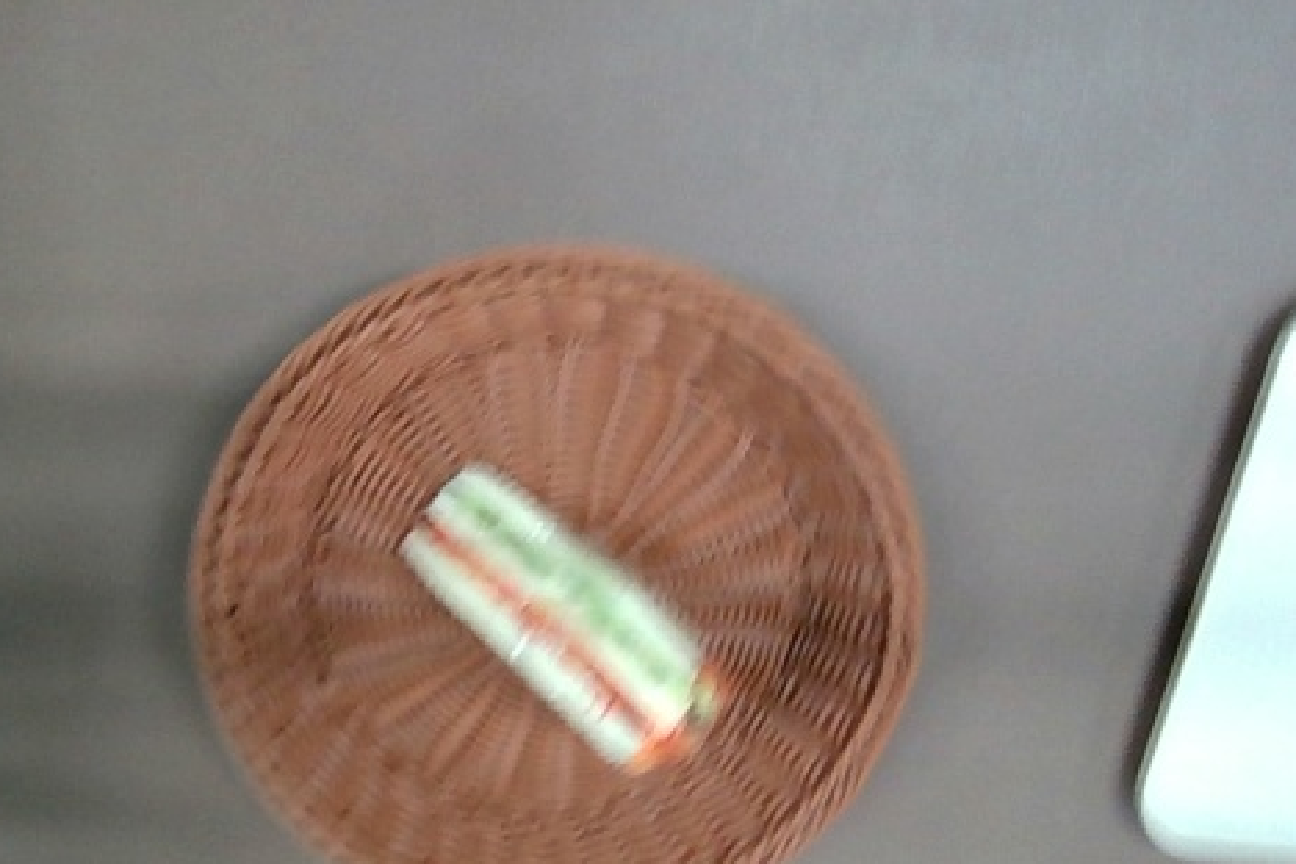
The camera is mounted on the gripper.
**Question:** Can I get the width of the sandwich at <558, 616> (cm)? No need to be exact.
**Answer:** 6 cm

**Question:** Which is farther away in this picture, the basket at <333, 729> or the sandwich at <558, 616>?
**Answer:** the basket

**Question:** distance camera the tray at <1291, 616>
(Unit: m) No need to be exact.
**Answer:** 0.48 m

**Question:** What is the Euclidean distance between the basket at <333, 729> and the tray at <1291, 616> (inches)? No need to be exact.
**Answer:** 17 in

